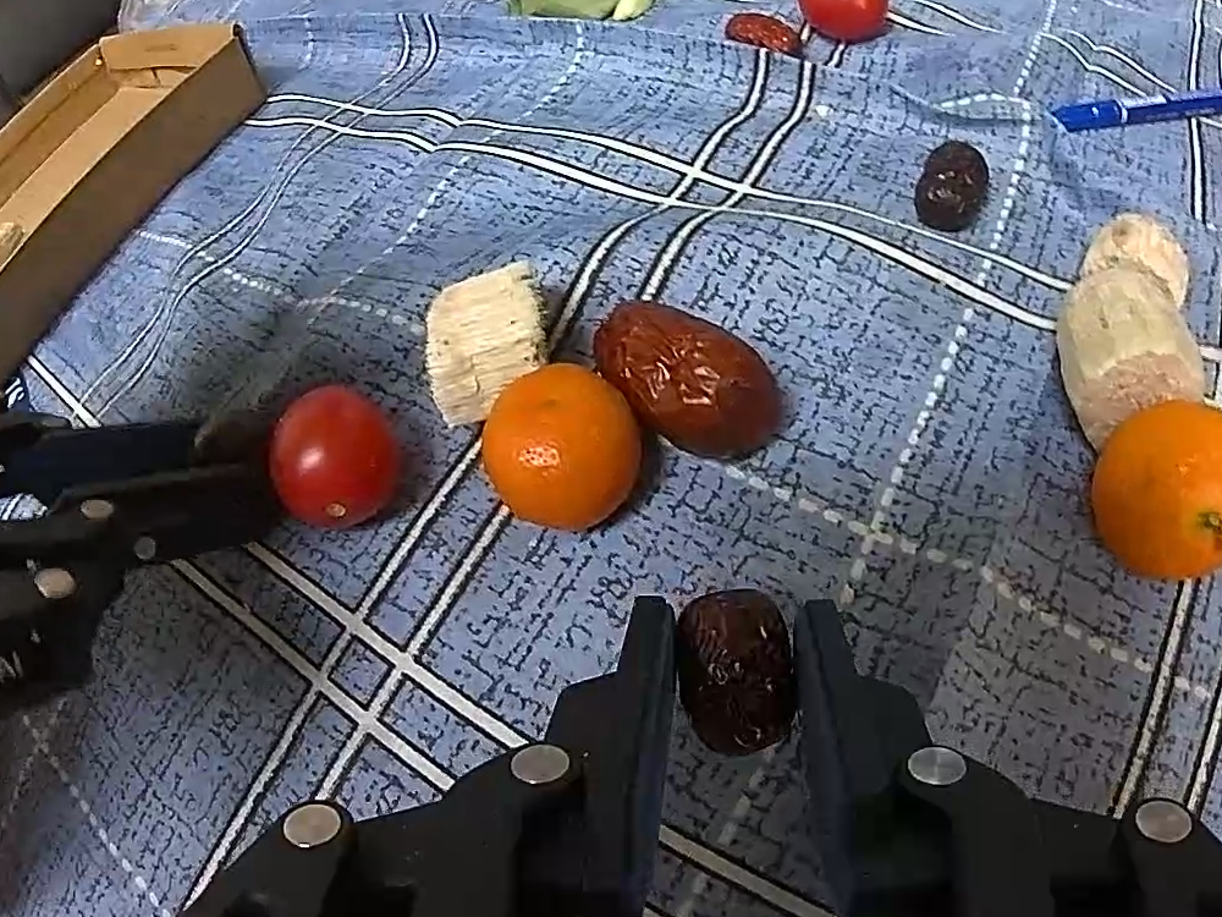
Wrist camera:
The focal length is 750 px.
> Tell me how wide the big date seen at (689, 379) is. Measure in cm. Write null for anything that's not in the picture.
2.5 cm
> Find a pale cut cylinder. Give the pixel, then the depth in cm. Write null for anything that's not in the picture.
(488, 342), 15.0 cm
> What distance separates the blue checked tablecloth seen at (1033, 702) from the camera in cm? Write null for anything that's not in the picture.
12.6 cm
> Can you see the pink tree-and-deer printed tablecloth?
No
